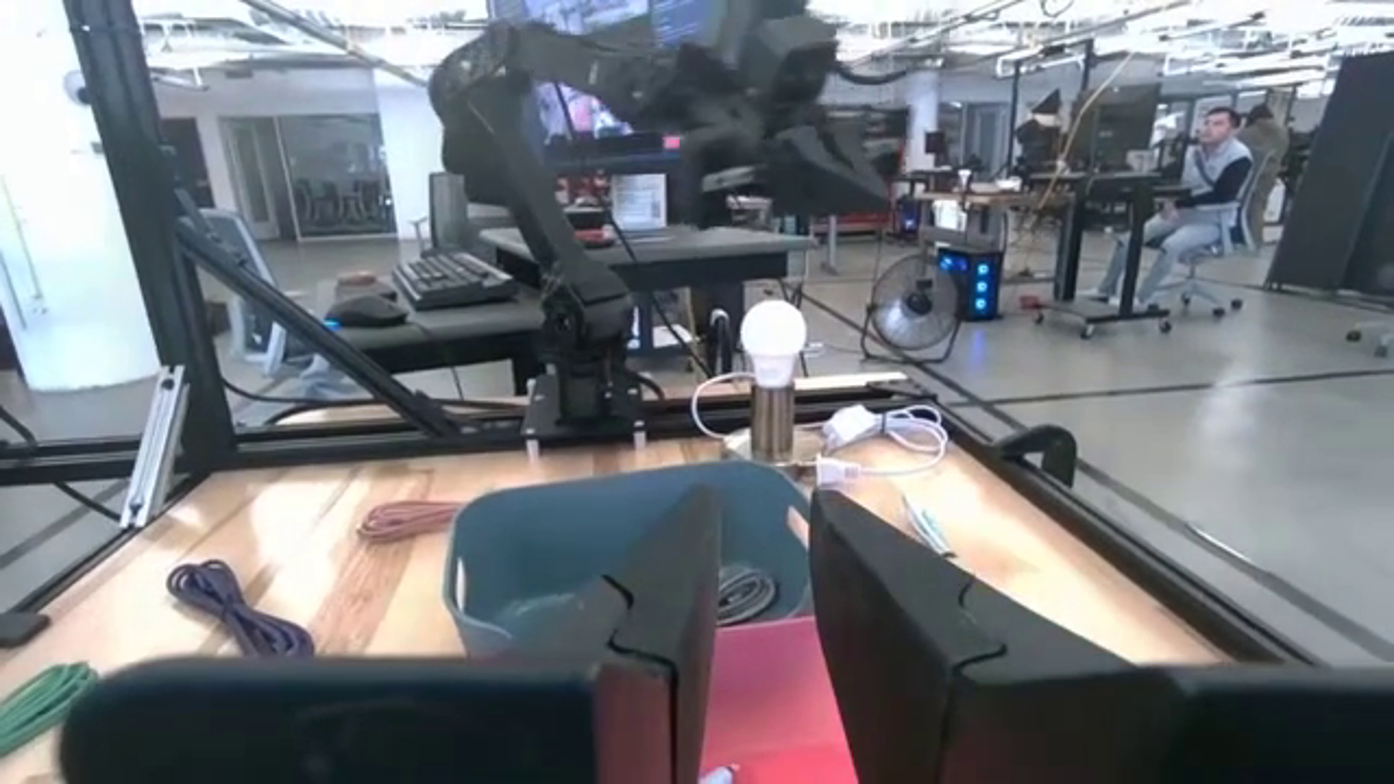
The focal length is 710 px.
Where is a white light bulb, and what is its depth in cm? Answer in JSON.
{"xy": [772, 325], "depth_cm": 60.7}
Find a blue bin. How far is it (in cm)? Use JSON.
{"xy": [539, 536], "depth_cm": 45.4}
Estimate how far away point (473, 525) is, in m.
0.421
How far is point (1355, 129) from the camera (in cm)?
393.9
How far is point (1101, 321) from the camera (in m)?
4.208
